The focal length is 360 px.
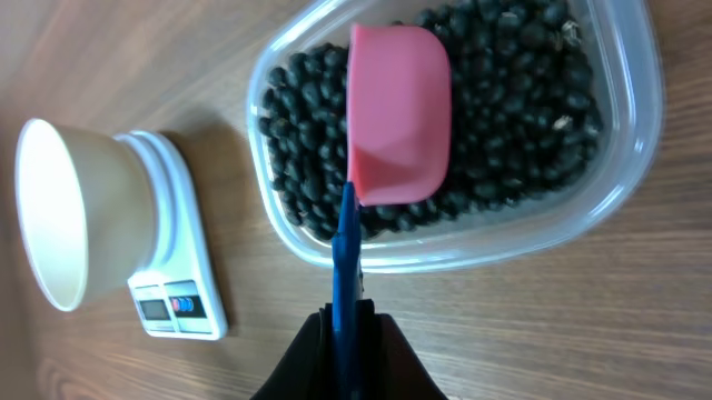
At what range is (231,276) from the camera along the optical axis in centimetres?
33.7

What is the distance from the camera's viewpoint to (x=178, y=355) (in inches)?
16.42

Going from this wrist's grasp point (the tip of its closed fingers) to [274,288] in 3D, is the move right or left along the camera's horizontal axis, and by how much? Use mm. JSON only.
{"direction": "left", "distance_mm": 66}

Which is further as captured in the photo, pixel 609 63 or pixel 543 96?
pixel 543 96

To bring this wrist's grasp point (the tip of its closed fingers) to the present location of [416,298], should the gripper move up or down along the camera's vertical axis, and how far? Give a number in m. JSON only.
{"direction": "down", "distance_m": 0.027}

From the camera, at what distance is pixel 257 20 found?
280 mm

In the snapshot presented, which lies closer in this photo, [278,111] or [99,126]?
[278,111]

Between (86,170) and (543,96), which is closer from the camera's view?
(543,96)

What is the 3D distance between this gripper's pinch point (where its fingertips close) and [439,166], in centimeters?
7.2

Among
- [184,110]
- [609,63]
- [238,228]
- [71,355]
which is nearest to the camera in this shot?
[609,63]

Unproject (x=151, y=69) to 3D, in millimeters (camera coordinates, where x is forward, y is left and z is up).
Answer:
(380, 213, 138)

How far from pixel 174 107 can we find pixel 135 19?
0.395 ft

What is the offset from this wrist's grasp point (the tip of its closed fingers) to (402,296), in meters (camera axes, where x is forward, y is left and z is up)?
(0.137, -0.032, -0.028)

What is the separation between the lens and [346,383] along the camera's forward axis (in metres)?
0.071

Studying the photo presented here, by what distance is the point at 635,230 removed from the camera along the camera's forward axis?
158mm

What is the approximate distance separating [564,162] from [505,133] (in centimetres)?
2.9

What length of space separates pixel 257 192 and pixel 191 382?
10.25 inches

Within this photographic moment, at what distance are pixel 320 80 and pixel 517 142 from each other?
92 millimetres

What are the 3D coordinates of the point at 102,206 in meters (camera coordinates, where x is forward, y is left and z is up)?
(0.273, 0.190, -0.005)

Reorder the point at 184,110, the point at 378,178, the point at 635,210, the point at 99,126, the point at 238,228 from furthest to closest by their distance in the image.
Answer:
the point at 99,126, the point at 184,110, the point at 238,228, the point at 635,210, the point at 378,178

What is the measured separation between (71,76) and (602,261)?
0.655 meters

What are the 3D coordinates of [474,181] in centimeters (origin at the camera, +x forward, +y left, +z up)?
(15.8, -5.4, 0.8)

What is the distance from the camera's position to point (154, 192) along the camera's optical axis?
1.057 ft

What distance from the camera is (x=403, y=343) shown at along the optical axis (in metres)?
0.075

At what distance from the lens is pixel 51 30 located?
53.6 cm

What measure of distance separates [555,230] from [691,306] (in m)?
0.090

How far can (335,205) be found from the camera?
169 mm
